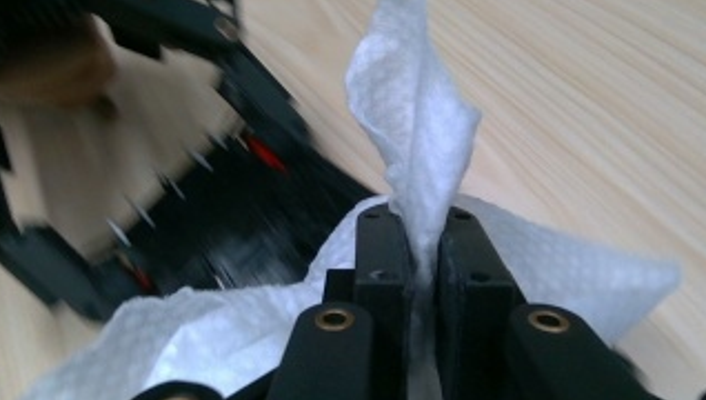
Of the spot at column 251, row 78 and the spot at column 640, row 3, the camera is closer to the spot at column 251, row 78.
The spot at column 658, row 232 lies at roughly 6.1 in from the camera.
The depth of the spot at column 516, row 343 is 2.5 in.
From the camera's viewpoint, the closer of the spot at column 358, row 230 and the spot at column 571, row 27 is the spot at column 358, row 230.
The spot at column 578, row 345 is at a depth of 2.4 in.
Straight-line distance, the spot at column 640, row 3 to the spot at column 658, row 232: 5.3 in.
